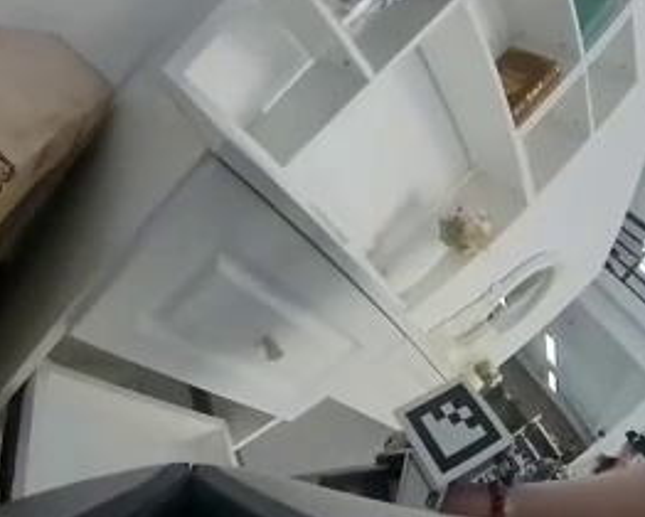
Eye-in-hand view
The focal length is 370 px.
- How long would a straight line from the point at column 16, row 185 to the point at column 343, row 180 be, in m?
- approximately 0.976 metres
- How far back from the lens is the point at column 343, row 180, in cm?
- approximately 110.7 centimetres
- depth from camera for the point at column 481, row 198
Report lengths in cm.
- approximately 128.1 centimetres
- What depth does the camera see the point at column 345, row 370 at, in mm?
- approximately 531 millimetres
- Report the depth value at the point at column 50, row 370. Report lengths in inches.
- approximately 13.7 inches
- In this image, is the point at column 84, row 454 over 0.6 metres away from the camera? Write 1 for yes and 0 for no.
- 0
